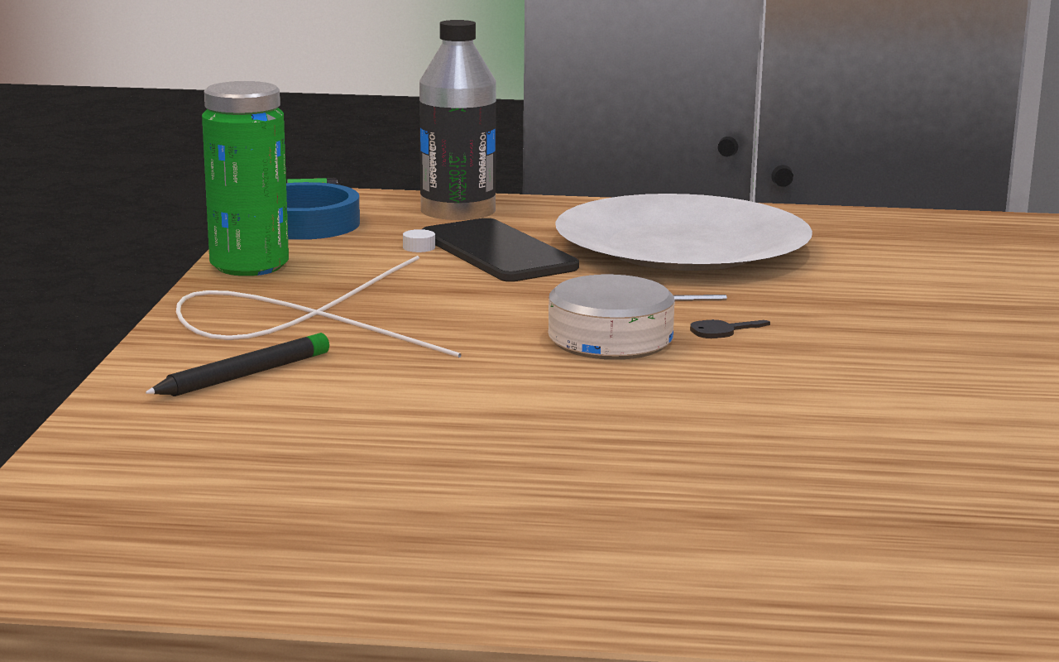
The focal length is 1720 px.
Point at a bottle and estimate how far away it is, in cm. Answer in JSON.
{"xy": [457, 128], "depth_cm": 143.3}
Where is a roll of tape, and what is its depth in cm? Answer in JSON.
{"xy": [321, 218], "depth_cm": 139.6}
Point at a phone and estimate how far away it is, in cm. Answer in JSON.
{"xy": [501, 250], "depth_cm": 134.8}
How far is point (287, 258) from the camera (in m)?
1.32
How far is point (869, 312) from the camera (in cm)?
124.0
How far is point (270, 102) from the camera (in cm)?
126.9
